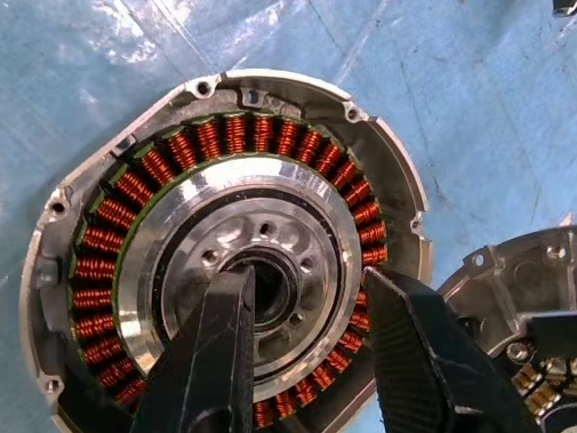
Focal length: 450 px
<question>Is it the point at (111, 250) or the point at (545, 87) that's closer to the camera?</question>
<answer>The point at (111, 250)</answer>
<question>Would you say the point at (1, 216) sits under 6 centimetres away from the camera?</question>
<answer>Nope</answer>
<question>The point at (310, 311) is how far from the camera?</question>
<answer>11.5 centimetres</answer>
